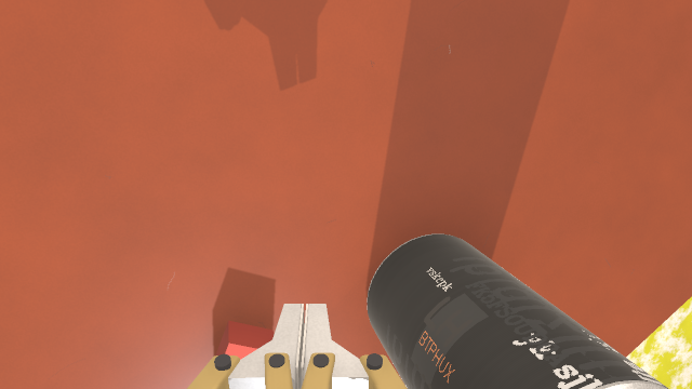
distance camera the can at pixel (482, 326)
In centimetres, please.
about 15.3 centimetres
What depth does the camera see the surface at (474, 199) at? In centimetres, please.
about 23.1 centimetres
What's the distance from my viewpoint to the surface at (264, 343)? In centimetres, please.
about 20.8 centimetres
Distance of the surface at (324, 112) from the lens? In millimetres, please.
about 201 millimetres
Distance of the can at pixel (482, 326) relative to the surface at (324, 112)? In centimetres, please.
about 10.8 centimetres
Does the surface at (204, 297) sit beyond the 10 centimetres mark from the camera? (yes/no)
yes
